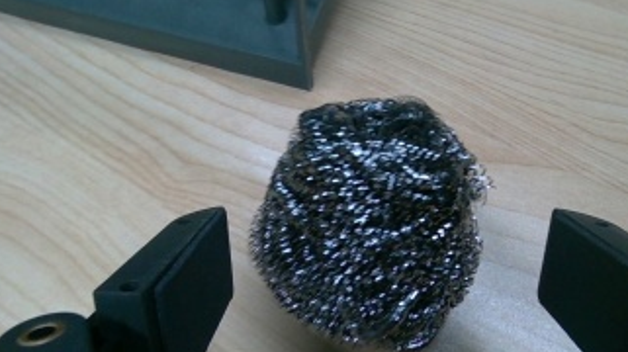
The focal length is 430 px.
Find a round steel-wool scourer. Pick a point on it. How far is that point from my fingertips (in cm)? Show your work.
Where the fingertips would meet: pixel (385, 243), depth ≈ 11.2 cm
Round steel-wool scourer: pixel (368, 243), depth ≈ 9.1 cm
Forward = object depth − fingertip depth = 9.1 − 11.2 = -2.1 cm
Right of the fingertips ≈ -0.5 cm
Down from the fingertips ≈ -0.1 cm
Straight-line distance = √(forward² + right² + down²) = √((-2.1)² + (-0.5)² + (-0.1)²) = 2.2 cm
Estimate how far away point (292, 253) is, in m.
0.101
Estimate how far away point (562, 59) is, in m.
0.182
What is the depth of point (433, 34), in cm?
19.0
